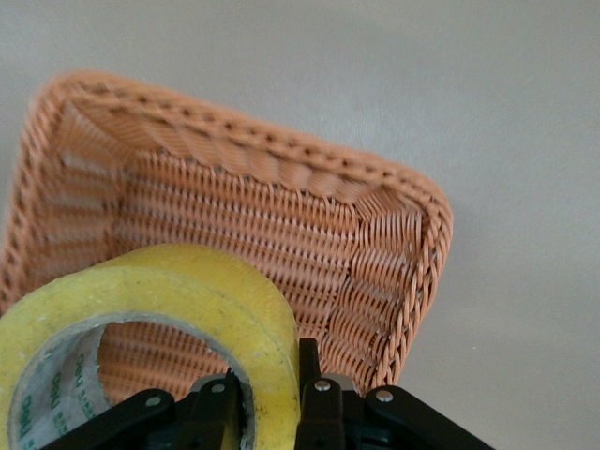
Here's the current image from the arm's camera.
Is the roll @ (179,300) farther from the camera than the point at (404,178), or is it the other way around?
Answer: The point at (404,178).
Is the point at (516,301) more remote from the camera than the point at (332,418)? True or false?
Answer: True.
Along the viewing direction, how far away is the point at (97,280)?
Answer: 10.7 centimeters.
